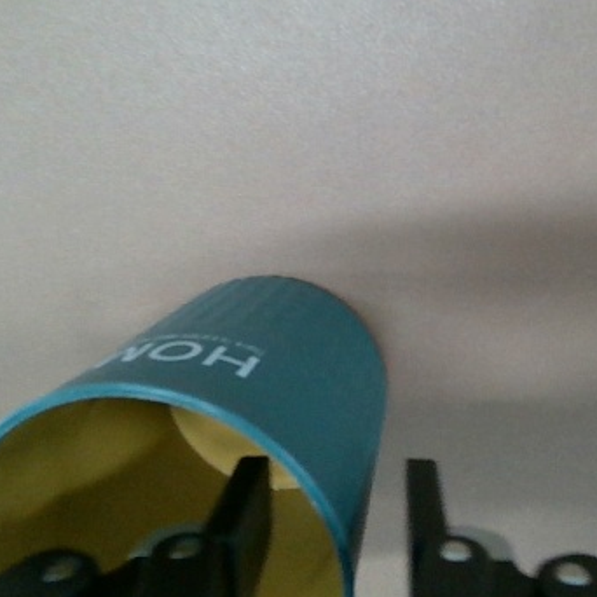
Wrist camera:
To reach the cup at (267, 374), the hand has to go left.
